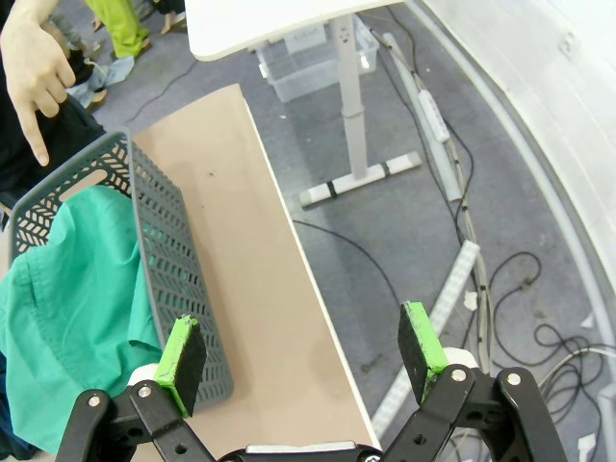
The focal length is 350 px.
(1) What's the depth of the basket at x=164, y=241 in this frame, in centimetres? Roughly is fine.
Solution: ~32 centimetres
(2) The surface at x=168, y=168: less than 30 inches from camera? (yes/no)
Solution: Yes
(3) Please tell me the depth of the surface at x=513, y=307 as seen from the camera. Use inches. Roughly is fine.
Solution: ~43 inches
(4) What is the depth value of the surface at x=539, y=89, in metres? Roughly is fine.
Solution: ~1.03 metres
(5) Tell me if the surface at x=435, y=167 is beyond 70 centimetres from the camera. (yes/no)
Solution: Yes
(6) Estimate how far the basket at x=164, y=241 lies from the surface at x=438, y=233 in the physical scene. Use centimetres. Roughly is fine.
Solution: ~113 centimetres
